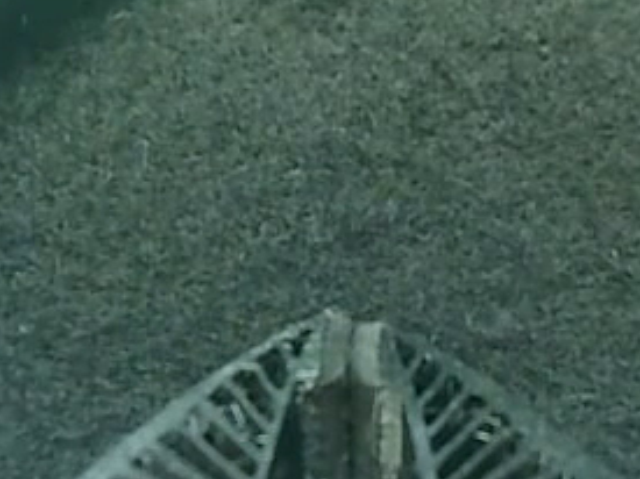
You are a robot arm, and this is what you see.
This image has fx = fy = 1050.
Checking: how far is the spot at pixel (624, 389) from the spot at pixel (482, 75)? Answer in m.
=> 0.046
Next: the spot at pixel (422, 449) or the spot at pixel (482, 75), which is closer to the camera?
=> spot at pixel (422, 449)
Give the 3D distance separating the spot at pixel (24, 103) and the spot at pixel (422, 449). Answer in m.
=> 0.078
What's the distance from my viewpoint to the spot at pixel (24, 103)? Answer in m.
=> 0.150
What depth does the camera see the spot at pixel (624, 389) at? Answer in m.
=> 0.133
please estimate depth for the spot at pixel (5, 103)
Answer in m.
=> 0.150
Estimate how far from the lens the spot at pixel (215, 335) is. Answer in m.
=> 0.143
